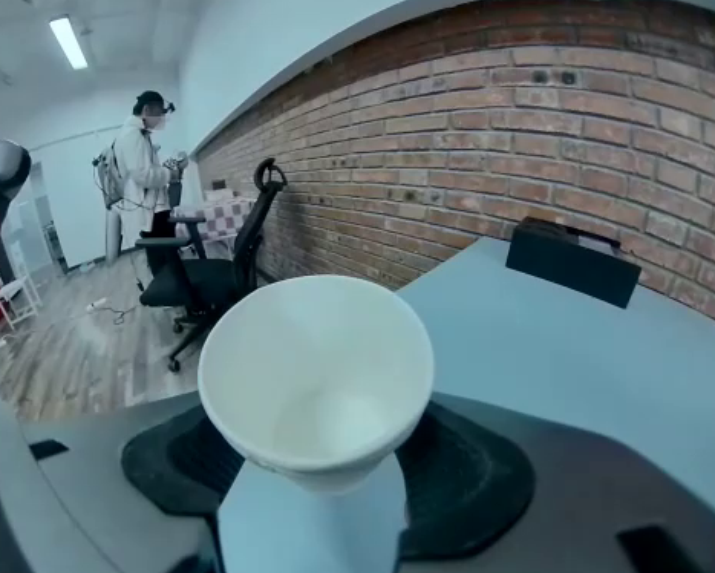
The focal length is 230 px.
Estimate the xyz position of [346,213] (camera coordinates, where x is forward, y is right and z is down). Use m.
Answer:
(1.017, -0.044, -0.330)

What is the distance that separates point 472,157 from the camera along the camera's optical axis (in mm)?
584

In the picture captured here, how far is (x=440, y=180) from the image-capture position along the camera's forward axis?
0.68 m

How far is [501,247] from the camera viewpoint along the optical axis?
553 mm

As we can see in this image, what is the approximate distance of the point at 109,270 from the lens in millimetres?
2209

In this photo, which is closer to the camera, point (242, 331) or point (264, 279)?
point (242, 331)

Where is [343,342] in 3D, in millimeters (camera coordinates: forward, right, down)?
(93, -5, 23)

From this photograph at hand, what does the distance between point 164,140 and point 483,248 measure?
430.6 cm

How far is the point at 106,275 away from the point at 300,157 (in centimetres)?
332.1

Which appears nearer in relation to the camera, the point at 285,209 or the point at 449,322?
the point at 449,322

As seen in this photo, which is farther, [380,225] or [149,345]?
[149,345]

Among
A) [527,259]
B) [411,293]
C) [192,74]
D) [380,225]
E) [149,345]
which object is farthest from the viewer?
[192,74]

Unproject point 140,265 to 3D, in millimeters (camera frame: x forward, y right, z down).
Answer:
(2342, -2972, -252)

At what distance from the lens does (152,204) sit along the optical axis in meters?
1.20

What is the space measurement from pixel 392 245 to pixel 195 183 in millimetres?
4001

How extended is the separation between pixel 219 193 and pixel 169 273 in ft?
3.68

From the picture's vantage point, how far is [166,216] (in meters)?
1.33

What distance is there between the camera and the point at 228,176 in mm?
2014

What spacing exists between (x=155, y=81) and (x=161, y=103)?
275.6 cm

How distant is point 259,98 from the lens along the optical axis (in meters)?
1.09

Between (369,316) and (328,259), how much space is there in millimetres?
1171

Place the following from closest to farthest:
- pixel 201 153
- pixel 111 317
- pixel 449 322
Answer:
pixel 449 322 → pixel 111 317 → pixel 201 153

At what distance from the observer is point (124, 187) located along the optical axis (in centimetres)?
102.6
